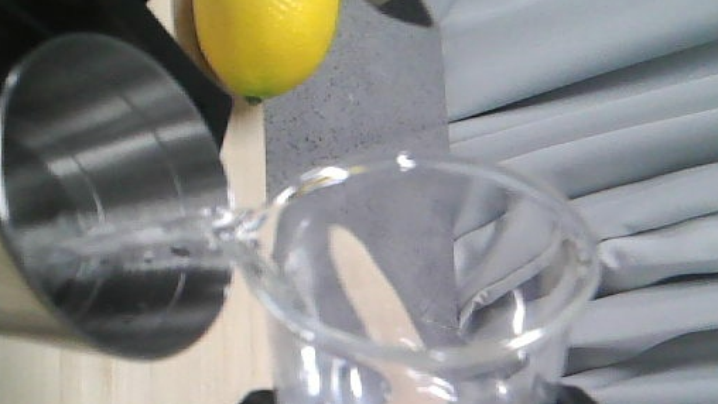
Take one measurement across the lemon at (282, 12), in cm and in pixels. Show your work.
Physical size ~ 6.1 cm
Opposite edges: (194, 12), (338, 12)
Size in the image = 338 - 194 = 144 px
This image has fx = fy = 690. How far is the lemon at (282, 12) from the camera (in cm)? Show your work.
Distance from the camera = focal length * physical size / size in the image = 690 * 6.1 / 144 = 29.2 cm
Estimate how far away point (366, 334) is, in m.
0.118
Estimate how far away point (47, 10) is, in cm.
12.1
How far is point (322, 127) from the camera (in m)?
0.447
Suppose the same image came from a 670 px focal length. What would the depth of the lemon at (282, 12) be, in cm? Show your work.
Distance from the camera = focal length * physical size / size in the image = 670 * 6.1 / 144 = 28.4 cm
